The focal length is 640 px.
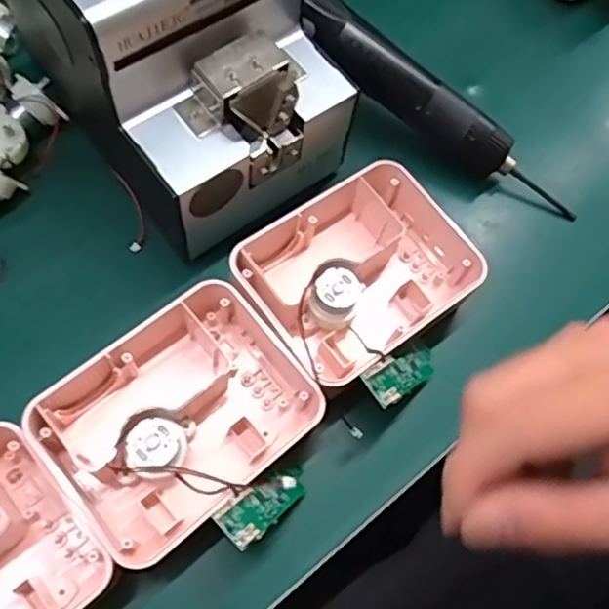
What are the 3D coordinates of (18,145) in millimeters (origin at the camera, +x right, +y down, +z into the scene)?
(-176, -98, 392)

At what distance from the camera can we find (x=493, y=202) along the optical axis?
442 mm

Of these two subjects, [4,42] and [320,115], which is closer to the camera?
[320,115]

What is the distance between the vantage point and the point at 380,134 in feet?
1.44

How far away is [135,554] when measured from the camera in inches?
12.70

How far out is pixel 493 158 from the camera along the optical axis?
0.42 m

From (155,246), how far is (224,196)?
0.07 metres

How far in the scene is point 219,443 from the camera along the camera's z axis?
14.05 inches

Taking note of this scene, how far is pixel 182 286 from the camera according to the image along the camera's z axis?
15.94 inches

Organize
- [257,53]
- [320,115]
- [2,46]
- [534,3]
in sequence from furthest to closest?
[534,3], [2,46], [320,115], [257,53]

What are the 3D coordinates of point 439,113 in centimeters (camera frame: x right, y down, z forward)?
(8.7, -12.3, 41.1)

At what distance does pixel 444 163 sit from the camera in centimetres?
43.2

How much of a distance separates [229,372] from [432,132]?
206mm

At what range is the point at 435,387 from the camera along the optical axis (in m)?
0.39

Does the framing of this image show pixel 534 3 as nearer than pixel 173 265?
No

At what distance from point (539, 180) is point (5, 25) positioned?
419mm

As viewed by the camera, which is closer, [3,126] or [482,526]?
[482,526]

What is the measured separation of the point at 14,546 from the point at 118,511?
52 millimetres

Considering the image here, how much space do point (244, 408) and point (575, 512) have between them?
197 millimetres

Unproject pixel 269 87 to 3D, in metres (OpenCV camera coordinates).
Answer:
(-0.018, -0.116, 0.339)

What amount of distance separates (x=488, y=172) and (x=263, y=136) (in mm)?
166

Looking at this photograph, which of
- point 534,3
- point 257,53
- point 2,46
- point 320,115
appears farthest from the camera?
point 534,3

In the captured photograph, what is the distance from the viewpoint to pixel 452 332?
0.41 meters
